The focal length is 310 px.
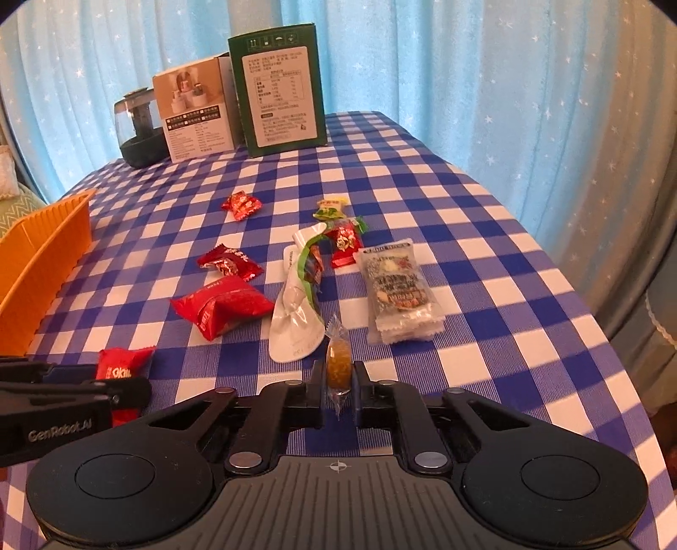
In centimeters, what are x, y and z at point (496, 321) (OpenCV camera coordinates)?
(11.1, 2.0, 20.2)

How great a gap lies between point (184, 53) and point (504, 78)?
825 millimetres

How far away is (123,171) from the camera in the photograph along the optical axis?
54.5cm

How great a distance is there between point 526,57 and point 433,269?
2.257ft

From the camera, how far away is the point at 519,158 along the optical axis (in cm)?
67.4

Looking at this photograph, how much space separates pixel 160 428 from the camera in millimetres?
63

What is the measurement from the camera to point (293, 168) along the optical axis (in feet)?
1.295

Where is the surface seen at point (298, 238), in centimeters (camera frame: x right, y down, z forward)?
(-3.0, -4.2, 23.8)

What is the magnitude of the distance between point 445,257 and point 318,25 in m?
0.698

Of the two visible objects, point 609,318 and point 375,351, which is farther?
point 609,318

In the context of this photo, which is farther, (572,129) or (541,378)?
(572,129)

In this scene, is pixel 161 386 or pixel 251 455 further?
pixel 161 386

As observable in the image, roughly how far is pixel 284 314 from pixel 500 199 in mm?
792

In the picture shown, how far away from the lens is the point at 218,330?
190mm

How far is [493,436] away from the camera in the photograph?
0.199ft

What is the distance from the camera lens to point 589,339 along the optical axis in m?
0.177

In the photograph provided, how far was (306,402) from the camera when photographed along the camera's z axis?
92 millimetres
